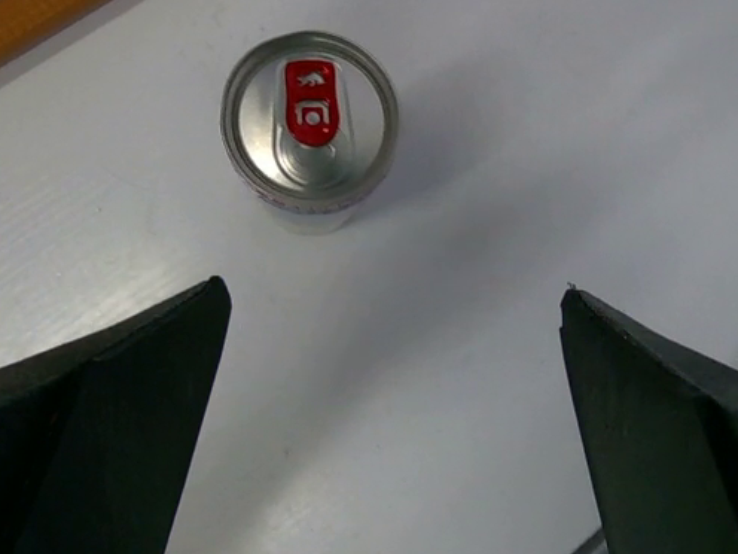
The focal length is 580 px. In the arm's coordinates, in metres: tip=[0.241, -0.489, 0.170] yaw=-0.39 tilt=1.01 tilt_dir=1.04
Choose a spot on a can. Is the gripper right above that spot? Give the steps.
Can: at (310, 106)
Where the gripper would land: (342, 297)
Gap right in the picture ≈ -0.022 m
Gap up in the picture ≈ 0.054 m
Picture right, in the arm's axes = (cos(yaw), sin(yaw)) = (cos(-0.39), sin(-0.39)) = (0.925, -0.380)
Picture up, in the arm's axes = (-sin(yaw), cos(yaw)) = (0.380, 0.925)
Move = gap right * picture right + gap up * picture up = -0.022 * (0.925, -0.380) + 0.054 * (0.380, 0.925) = (0.000, 0.058) m
Goal = tip + move = (0.241, -0.489) + (0.000, 0.058) = (0.241, -0.431) m
Length of the move = sqrt(0.000^2 + 0.058^2) = 0.058 m
Lined up (within 0.02 m)? 0.058 >= 0.02, so no
